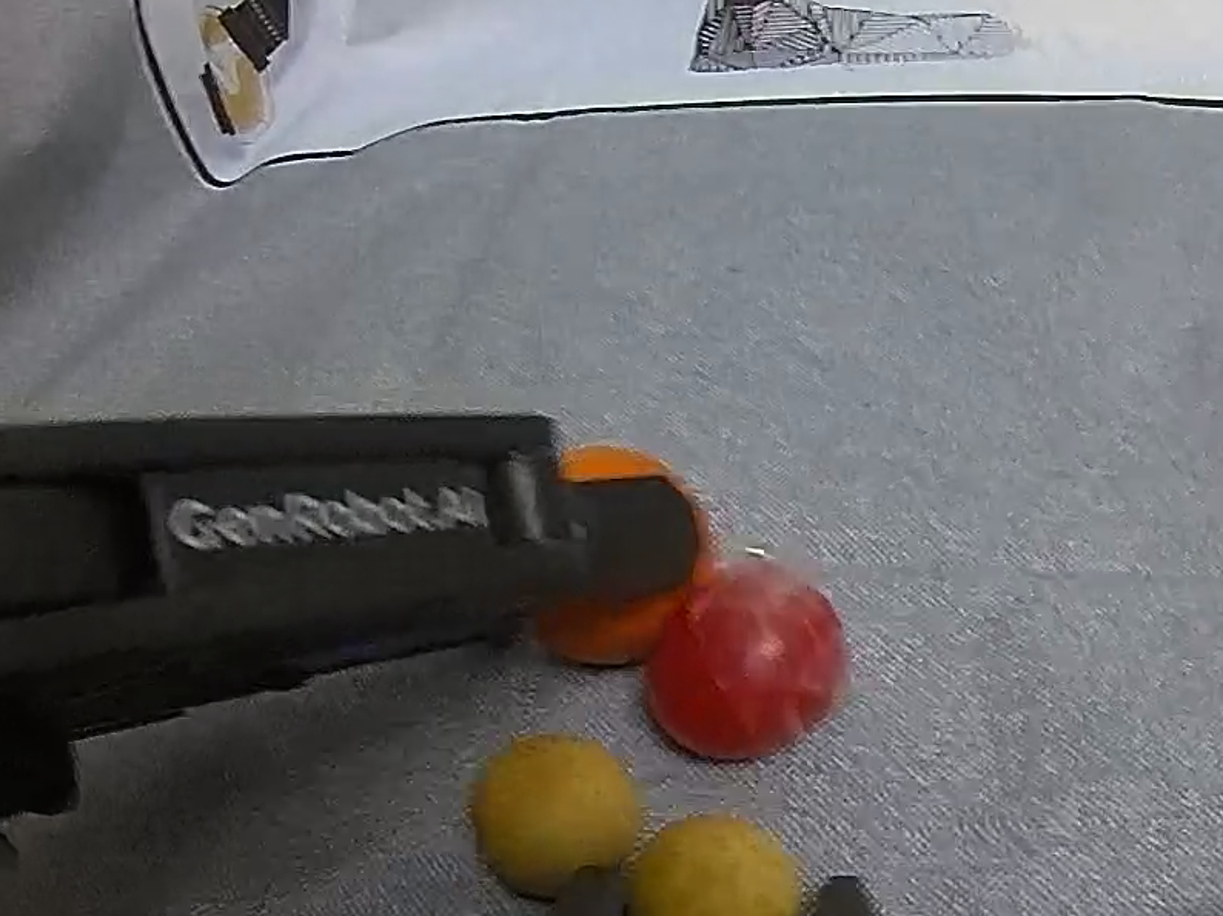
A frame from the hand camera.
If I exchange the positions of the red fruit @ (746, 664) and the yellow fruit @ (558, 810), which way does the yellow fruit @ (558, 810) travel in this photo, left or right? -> right
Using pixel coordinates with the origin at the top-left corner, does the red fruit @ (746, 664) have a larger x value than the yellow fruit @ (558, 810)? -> yes
